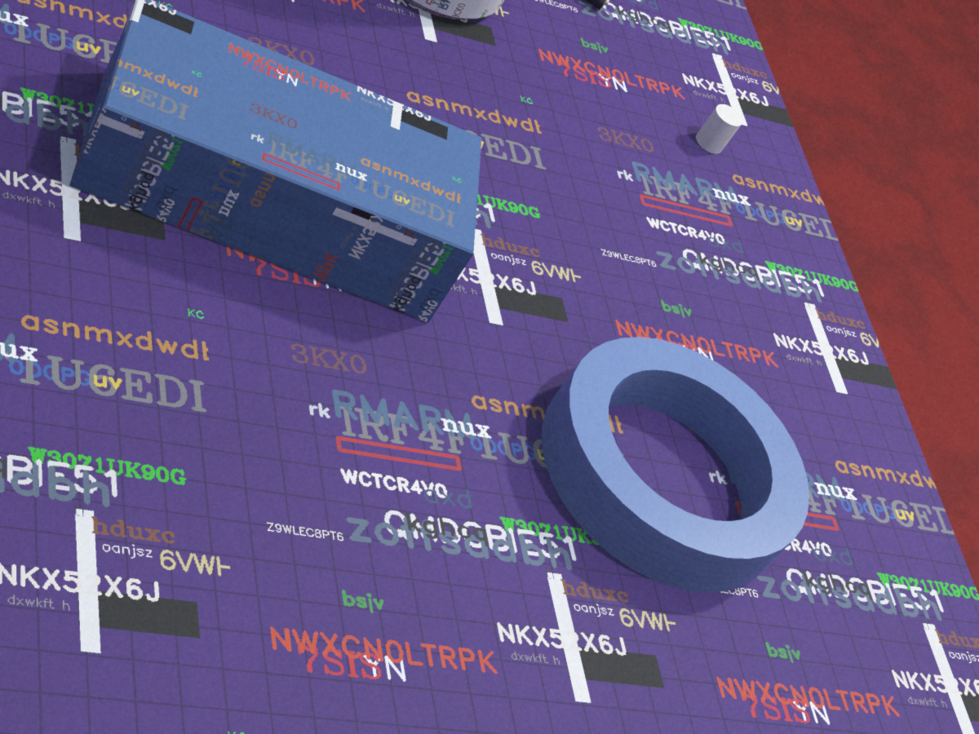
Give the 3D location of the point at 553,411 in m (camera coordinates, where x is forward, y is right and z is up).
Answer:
(0.755, 0.026, -0.018)

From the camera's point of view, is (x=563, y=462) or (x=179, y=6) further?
(x=179, y=6)

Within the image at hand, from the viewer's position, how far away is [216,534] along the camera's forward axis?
0.650 meters

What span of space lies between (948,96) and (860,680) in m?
1.985

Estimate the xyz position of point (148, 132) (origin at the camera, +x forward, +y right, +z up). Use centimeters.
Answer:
(70.6, -12.7, 8.8)

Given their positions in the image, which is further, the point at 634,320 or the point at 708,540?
the point at 634,320

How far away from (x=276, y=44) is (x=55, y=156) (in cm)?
14.7

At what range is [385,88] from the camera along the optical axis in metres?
0.861

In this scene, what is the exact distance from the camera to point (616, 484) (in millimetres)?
722

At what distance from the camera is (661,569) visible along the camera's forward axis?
2.391 feet

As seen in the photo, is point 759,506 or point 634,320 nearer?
point 759,506

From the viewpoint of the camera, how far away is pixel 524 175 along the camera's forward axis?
86.6cm

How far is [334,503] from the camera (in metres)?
0.684

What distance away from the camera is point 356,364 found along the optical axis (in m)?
0.736

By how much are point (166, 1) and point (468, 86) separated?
0.488ft

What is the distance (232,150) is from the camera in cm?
71.6

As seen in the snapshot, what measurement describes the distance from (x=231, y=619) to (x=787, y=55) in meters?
1.972

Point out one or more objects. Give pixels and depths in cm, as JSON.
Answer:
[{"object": "box", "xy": [281, 161], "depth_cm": 72.4}, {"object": "cap", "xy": [719, 129], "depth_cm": 94.1}]
